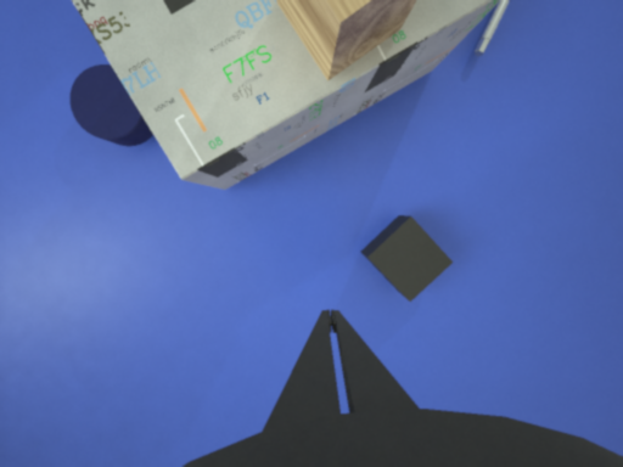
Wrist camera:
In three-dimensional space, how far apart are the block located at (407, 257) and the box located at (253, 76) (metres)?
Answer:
0.154 metres
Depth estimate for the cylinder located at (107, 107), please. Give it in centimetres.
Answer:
18.9 centimetres
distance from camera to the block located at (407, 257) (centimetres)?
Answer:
20.5 centimetres
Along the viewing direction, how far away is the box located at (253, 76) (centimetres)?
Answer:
13.5 centimetres
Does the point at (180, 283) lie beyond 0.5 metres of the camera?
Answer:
nope
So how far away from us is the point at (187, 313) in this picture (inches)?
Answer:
9.0 inches
